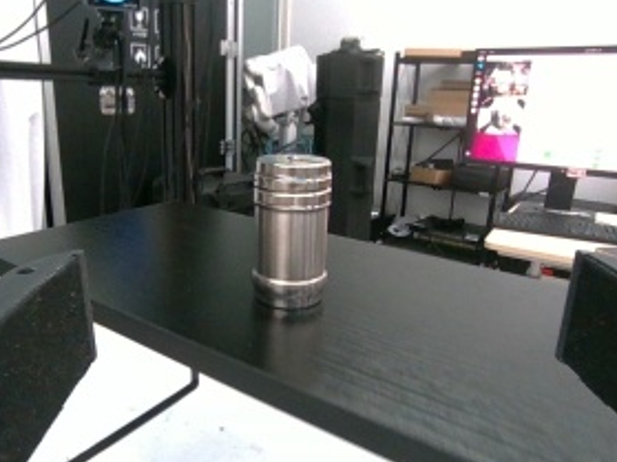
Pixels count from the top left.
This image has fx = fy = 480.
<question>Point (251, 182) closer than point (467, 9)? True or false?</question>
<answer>True</answer>
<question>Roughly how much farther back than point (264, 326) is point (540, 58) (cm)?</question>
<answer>Around 122 cm</answer>
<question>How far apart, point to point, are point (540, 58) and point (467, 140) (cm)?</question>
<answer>Around 31 cm</answer>
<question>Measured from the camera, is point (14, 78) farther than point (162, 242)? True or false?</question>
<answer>True</answer>
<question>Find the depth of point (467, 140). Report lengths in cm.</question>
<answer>Around 162 cm</answer>
